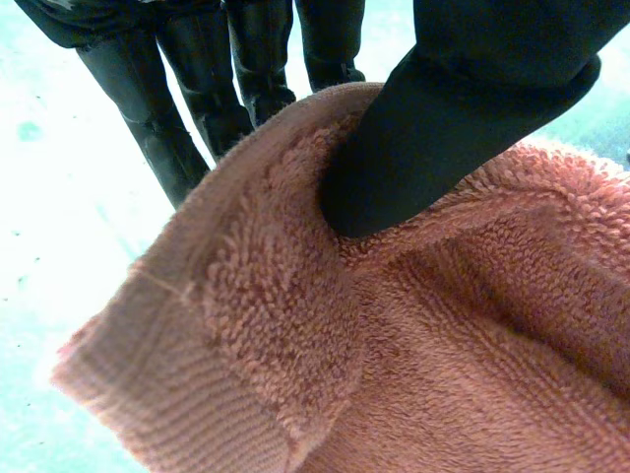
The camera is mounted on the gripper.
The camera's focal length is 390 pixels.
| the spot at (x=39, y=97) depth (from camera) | 0.610 metres. |
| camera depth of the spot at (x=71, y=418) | 0.600 metres. |
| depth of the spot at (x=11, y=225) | 0.584 metres. |
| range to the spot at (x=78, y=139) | 0.621 metres. |
